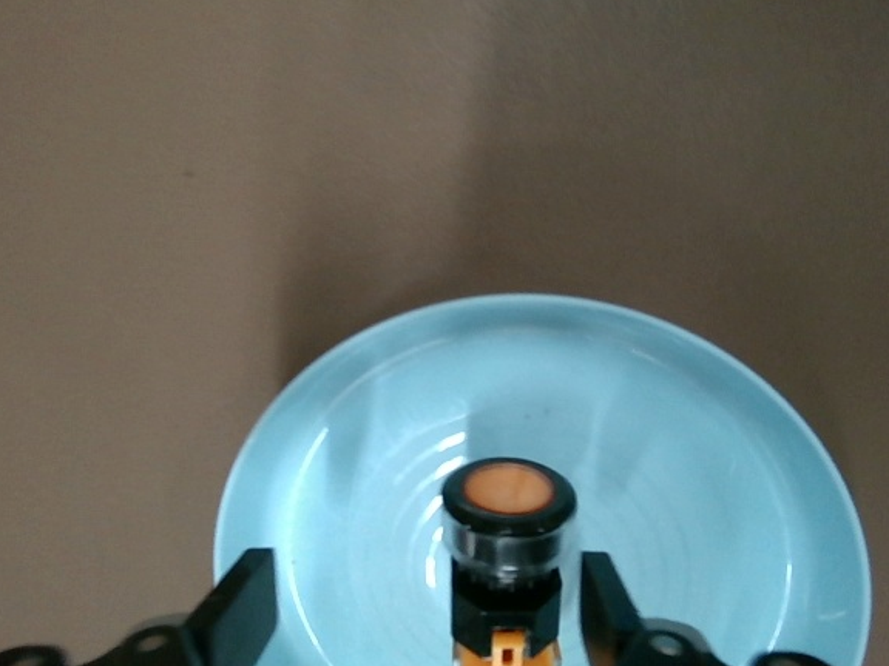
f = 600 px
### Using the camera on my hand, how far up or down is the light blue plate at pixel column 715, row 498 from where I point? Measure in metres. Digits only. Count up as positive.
0.02

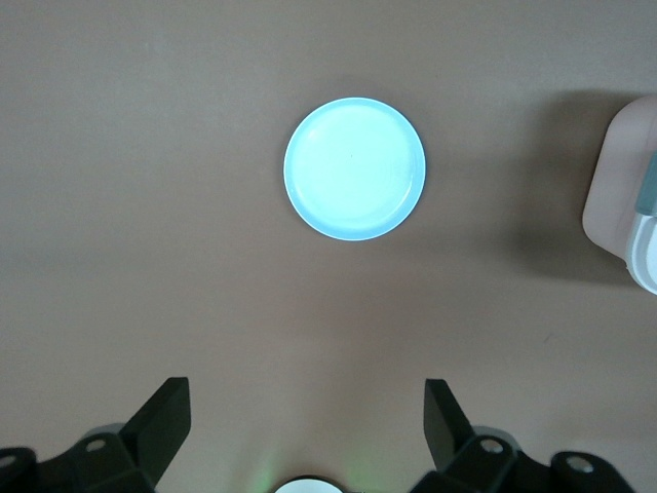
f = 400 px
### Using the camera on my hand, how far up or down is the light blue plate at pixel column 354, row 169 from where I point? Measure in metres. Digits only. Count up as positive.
0.14

